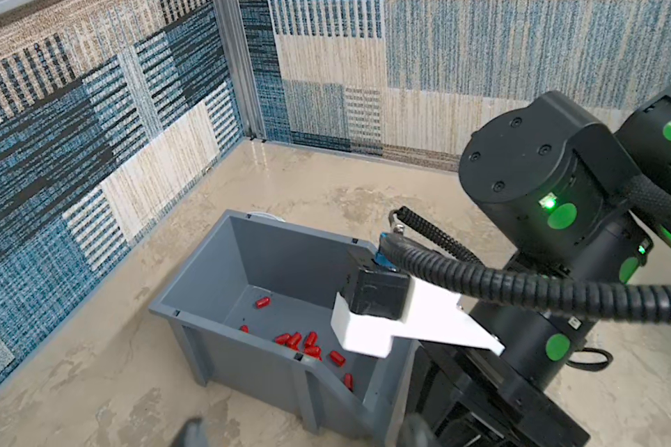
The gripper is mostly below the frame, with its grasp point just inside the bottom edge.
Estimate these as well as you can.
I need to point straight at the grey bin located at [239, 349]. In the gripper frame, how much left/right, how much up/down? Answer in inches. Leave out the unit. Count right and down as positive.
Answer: [-2.6, 9.9]
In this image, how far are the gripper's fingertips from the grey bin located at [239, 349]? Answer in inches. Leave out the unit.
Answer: 14.7
